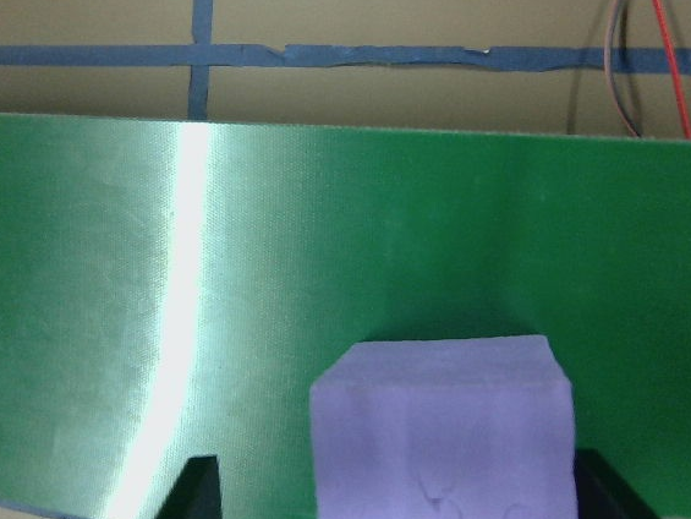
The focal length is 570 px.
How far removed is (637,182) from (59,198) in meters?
0.194

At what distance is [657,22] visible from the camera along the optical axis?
222 millimetres

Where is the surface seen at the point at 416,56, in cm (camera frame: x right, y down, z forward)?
(3.1, -8.7, 24.4)

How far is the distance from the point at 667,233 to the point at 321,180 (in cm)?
10.4

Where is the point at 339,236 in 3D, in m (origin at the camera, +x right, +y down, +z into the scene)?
(-0.002, -0.007, 0.184)

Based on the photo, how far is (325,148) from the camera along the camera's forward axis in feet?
0.596

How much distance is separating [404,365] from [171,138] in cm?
11.1

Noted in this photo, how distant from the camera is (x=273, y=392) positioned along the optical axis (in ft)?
0.634

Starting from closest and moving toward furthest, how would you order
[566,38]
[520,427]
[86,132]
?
[520,427], [86,132], [566,38]

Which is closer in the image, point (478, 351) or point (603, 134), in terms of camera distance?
point (478, 351)

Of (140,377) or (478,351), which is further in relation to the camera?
(140,377)

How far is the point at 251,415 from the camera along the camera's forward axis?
0.642 feet

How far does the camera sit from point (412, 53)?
244mm

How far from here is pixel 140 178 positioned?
0.655ft

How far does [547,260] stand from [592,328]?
2.4 centimetres

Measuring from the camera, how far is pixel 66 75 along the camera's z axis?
0.932ft

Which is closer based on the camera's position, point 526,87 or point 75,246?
point 75,246

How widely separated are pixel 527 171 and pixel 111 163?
141mm

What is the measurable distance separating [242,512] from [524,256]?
0.424 feet

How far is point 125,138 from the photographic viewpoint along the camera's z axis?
199 mm

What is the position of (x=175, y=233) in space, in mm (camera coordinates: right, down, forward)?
(-59, -9, 198)

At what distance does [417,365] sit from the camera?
154mm

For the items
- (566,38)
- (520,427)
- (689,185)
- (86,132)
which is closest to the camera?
(520,427)
